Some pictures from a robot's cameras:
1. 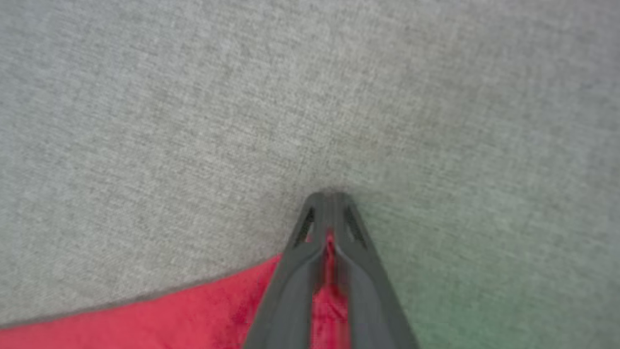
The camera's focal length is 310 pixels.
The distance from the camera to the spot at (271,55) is 9.7 cm.
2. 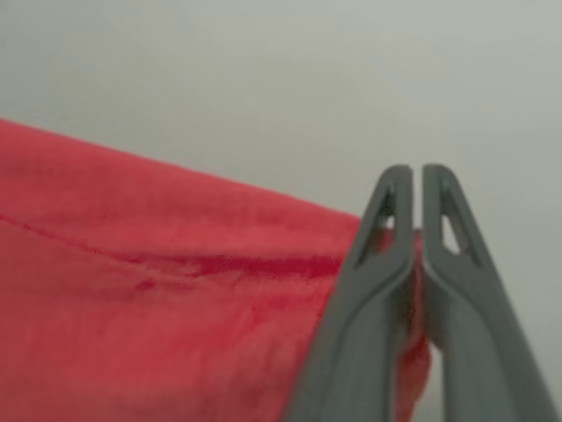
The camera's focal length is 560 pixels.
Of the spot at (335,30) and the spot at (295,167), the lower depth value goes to the spot at (335,30).
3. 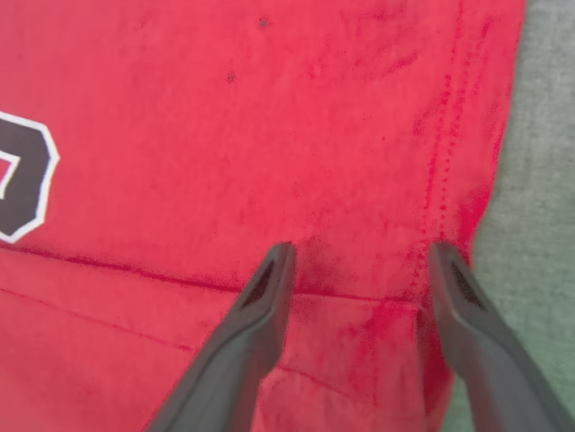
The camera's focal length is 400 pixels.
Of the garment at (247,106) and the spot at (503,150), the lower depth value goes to the spot at (503,150).
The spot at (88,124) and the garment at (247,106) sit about 6.0 cm from each other.
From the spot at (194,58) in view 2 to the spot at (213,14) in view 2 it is 4.1 cm.
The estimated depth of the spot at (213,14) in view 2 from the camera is 41.9 cm.
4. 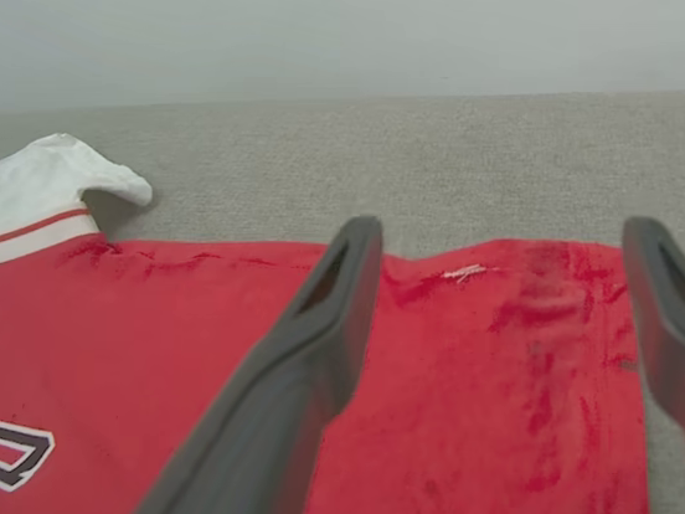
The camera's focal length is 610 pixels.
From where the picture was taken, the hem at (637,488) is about 18.7 cm away.
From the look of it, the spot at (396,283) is 27.7 cm from the camera.
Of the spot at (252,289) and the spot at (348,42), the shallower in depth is the spot at (252,289).
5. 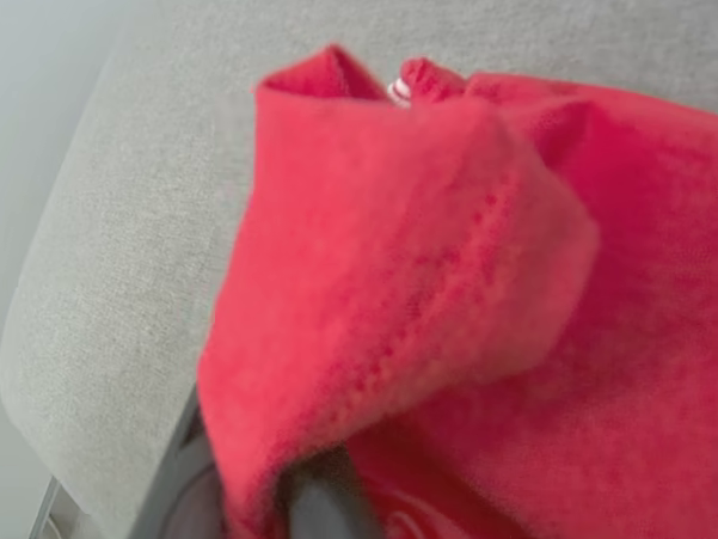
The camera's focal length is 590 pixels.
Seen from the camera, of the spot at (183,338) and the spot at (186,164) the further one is the spot at (186,164).
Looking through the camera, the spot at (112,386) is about 32.0 cm away.
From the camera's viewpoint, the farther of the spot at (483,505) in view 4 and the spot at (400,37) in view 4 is the spot at (400,37) in view 4.
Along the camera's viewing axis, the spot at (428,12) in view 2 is 35.4 cm out.
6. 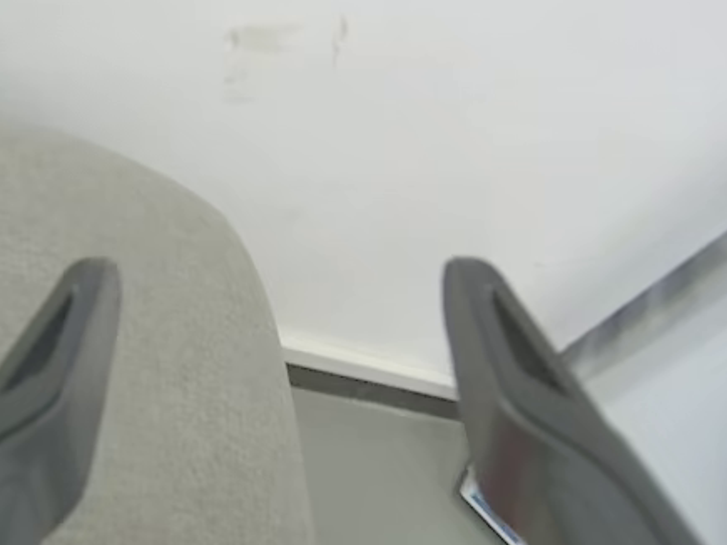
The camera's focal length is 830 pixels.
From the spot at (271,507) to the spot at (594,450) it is 28.0 cm.
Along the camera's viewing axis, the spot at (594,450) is 8.1 cm out.
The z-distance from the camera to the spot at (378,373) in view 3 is 9.9 cm.
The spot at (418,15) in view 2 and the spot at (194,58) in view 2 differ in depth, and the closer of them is the spot at (418,15) in view 2.
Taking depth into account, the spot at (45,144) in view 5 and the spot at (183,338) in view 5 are 75.7 cm apart.
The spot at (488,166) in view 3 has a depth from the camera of 9.5 cm.
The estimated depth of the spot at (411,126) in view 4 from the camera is 40.4 cm.
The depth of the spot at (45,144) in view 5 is 87.8 cm.
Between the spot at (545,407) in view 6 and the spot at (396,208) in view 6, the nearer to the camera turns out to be the spot at (545,407) in view 6.
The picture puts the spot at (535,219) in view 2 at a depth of 40.9 cm.
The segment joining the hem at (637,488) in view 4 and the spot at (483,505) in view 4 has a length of 5.0 cm.
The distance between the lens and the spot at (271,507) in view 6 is 34.3 cm.
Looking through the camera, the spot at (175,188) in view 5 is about 34.0 cm away.
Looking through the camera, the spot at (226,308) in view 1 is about 9.6 cm away.
